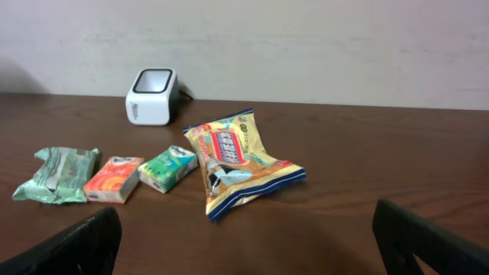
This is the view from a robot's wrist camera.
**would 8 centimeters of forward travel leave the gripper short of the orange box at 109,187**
yes

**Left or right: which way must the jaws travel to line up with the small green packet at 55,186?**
Left!

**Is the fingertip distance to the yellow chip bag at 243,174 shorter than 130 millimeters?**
no

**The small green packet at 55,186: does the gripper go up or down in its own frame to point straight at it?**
You'd move down.

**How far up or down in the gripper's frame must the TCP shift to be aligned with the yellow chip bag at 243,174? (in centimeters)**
You'd move 9.2 centimeters down.

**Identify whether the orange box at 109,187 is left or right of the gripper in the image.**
Should be left.

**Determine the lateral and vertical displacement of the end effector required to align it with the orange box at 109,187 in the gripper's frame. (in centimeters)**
Shift 17.0 centimeters left and 11.9 centimeters down.

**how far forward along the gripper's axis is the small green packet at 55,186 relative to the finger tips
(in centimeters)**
Roughly 18.0 centimeters.

